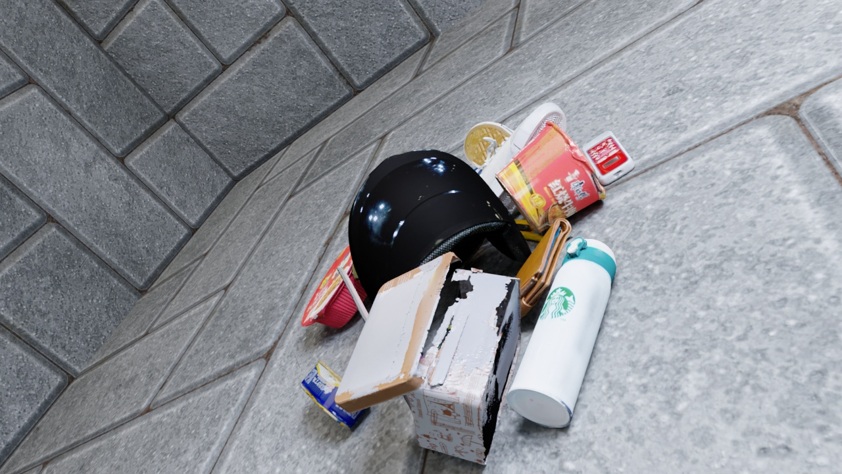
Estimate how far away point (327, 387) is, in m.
0.862
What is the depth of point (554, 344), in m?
0.631
